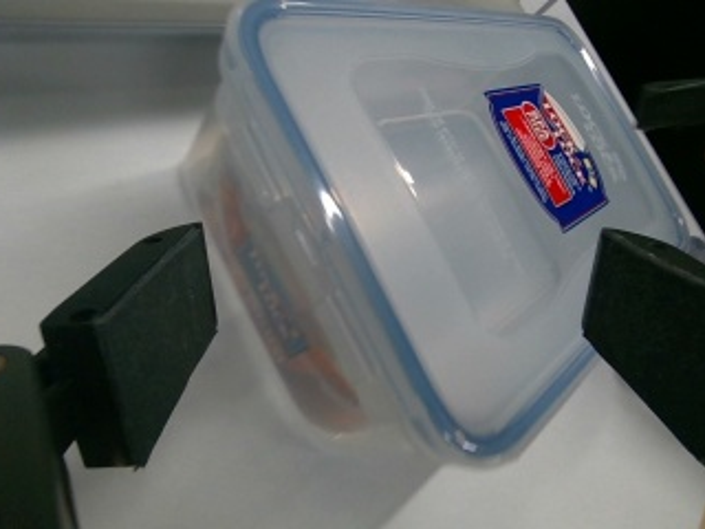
estimated depth of the point at (x=571, y=439) ... 0.224 metres
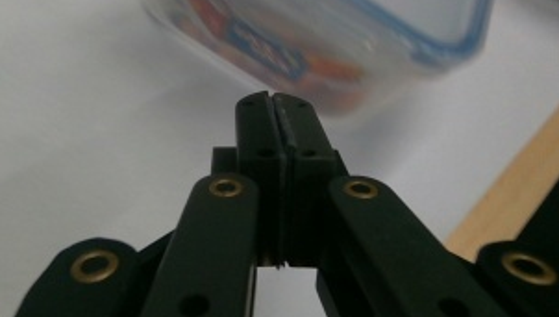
estimated depth of the point at (x=210, y=206) ... 0.072 metres
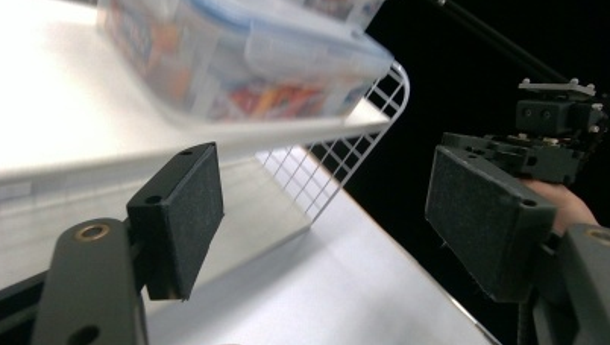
estimated depth of the point at (x=50, y=23) ... 0.189 metres
